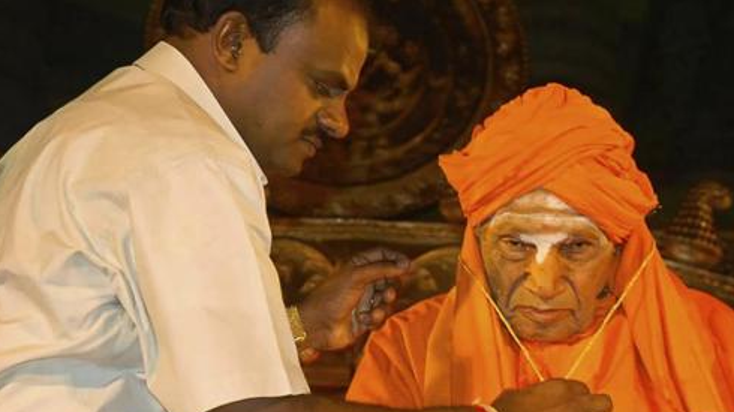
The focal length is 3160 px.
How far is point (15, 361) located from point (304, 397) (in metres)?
0.38

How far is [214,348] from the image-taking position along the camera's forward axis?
3.89 meters

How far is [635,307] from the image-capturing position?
20.6ft

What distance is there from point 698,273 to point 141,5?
2.26 meters

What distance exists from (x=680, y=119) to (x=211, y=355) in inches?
238

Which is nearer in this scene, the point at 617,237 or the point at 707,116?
the point at 617,237

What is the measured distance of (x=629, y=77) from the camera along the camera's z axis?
32.1ft

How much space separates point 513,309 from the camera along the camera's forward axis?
247 inches

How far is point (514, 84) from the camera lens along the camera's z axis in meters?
9.45

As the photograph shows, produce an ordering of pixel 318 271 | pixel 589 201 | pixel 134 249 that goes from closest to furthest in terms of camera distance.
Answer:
pixel 134 249 < pixel 589 201 < pixel 318 271

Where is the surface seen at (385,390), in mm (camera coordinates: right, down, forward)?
(38, 376, 6453)

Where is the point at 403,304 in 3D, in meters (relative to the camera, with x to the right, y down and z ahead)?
(0.09, 0.26, 8.17)

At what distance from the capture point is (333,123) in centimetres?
463

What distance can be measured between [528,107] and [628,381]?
58 centimetres

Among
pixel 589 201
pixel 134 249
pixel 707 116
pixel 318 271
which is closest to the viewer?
pixel 134 249

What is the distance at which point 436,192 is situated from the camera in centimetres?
951

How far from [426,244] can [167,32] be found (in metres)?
3.94

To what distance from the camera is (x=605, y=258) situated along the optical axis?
246 inches

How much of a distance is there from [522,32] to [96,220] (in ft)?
17.9

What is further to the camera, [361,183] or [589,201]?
[361,183]

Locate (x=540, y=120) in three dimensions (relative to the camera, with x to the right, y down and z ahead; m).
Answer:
(0.34, -0.17, 6.25)

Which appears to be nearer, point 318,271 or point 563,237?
point 563,237

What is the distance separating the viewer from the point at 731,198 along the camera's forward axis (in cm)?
906
